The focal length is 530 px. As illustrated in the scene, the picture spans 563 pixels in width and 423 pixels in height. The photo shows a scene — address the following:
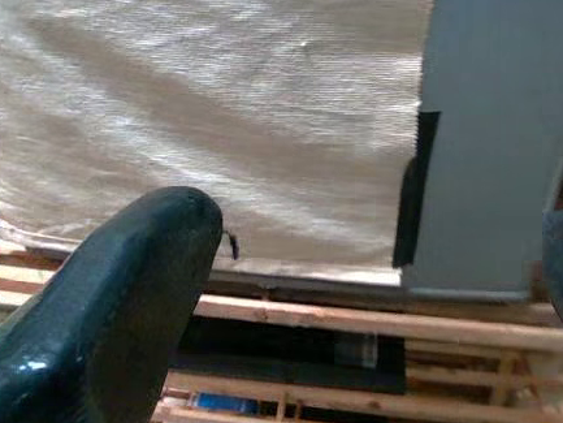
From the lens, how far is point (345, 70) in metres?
0.28

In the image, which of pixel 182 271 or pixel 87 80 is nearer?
pixel 182 271

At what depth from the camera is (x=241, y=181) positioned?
0.34m

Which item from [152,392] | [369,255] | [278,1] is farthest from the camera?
[369,255]

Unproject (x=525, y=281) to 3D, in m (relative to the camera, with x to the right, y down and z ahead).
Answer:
(0.172, 0.050, 0.361)

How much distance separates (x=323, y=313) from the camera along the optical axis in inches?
15.36

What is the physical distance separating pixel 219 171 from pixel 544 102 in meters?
0.20

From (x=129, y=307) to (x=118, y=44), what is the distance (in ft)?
0.89

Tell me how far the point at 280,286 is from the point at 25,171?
7.60 inches

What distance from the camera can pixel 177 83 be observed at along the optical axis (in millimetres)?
311

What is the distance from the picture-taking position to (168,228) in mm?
83

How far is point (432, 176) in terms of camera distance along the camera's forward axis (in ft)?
1.04

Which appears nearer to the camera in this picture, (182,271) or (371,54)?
(182,271)

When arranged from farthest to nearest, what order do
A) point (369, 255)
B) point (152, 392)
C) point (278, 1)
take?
1. point (369, 255)
2. point (278, 1)
3. point (152, 392)

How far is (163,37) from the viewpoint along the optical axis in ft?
0.97

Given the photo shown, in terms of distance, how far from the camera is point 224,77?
30.1cm

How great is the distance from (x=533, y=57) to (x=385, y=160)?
0.332ft

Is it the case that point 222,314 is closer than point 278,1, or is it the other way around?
point 278,1

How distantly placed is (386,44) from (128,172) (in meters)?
0.19

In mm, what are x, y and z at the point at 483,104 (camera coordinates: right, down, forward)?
(114, -60, 287)

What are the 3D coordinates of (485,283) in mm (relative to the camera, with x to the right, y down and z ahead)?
(144, 51, 365)

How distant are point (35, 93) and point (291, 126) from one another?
16.3 centimetres

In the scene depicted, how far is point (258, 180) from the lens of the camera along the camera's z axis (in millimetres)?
340
